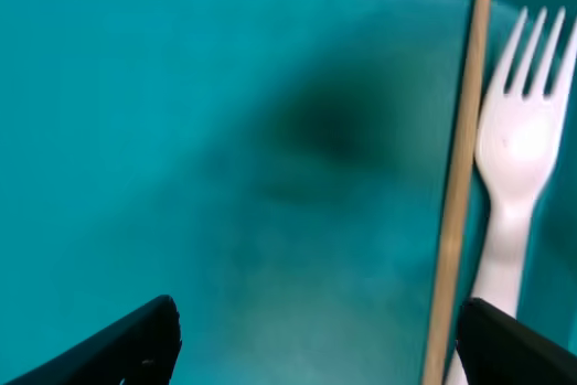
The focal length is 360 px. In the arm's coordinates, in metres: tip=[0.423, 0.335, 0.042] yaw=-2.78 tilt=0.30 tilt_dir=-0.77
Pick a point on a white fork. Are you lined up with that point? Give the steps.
White fork: pixel (515, 153)
Going straight down, the gripper lands at: (332, 259)
Offset right in the picture ≈ 0.059 m
Offset up in the picture ≈ 0.042 m
Picture right, in the arm's axes = (cos(yaw), sin(yaw)) = (cos(-2.78), sin(-2.78)) = (-0.935, -0.354)
Picture up, in the arm's axes = (-sin(yaw), cos(yaw)) = (0.354, -0.935)
Move = offset right · picture right + offset up · picture up = 0.059 · (-0.935, -0.354) + 0.042 · (0.354, -0.935) = (-0.040, -0.060) m
Goal = tip + move = (0.423, 0.335) + (-0.040, -0.060) = (0.383, 0.275) m
Distance to move = √((-0.040)² + (-0.060)²) = 0.072 m
Lined up (within 0.02 m)? 0.072 ≥ 0.02, so no
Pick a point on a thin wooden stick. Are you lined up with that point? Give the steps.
Thin wooden stick: pixel (460, 186)
Going straight down, the gripper lands at: (332, 259)
Offset right in the picture ≈ 0.044 m
Offset up in the picture ≈ 0.031 m
Picture right, in the arm's axes = (cos(yaw), sin(yaw)) = (cos(-2.78), sin(-2.78)) = (-0.935, -0.354)
Picture up, in the arm's axes = (-sin(yaw), cos(yaw)) = (0.354, -0.935)
Move = offset right · picture right + offset up · picture up = 0.044 · (-0.935, -0.354) + 0.031 · (0.354, -0.935) = (-0.030, -0.045) m
Goal = tip + move = (0.423, 0.335) + (-0.030, -0.045) = (0.393, 0.290) m
Distance to move = √((-0.030)² + (-0.045)²) = 0.054 m
Lined up (within 0.02 m)? 0.054 ≥ 0.02, so no
